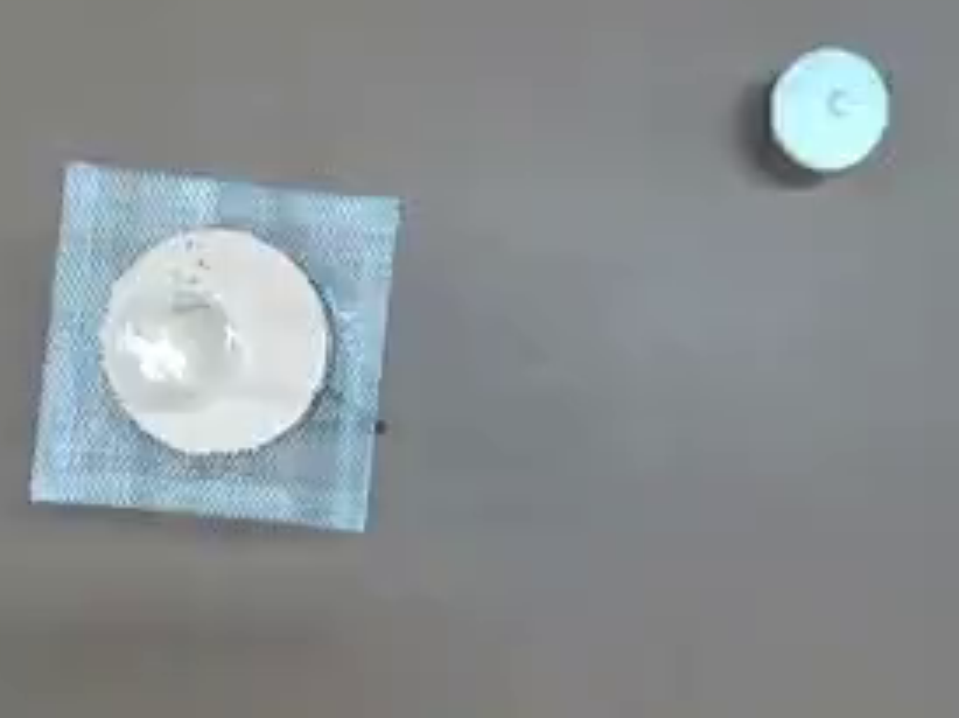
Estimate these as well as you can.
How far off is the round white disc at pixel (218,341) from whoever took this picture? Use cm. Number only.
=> 50.1
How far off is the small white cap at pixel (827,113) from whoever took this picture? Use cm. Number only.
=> 59.6
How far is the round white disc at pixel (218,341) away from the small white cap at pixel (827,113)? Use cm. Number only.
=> 29.4
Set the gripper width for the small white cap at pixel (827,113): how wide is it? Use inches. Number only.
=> 2.1
